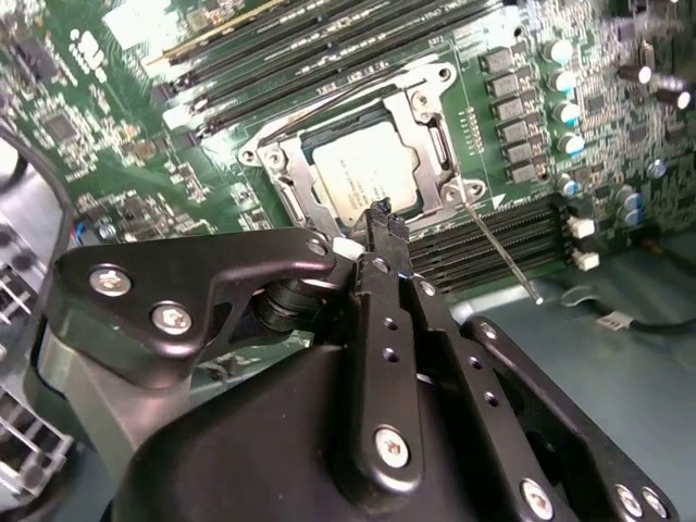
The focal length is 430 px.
**How do the thin metal lever @ 500,248 and the spot at pixel 369,251 compare, which is closer to the camera?**
Going with the spot at pixel 369,251.

**As seen in the photo, which lies farther from the camera: the cpu cover @ 434,124 or the spot at pixel 314,328?**
That would be the cpu cover @ 434,124.

**What's the depth of the spot at pixel 361,351 in this frame? Measure in inches.**
Roughly 3.2in from the viewpoint.

**Report the depth value at the spot at pixel 317,226. Measure in inches.**
The camera is 8.3in from the spot at pixel 317,226.

**What distance is there between the spot at pixel 369,251 and the thin metal lever @ 500,248? Measure in inches.**
Close to 4.2in.

**Let me know the depth of the spot at pixel 269,434. Measure in inches.**
2.5in, roughly.

**Can you tell how far the spot at pixel 557,260 is from the camera? Measure in inches.**
The camera is 8.8in from the spot at pixel 557,260.

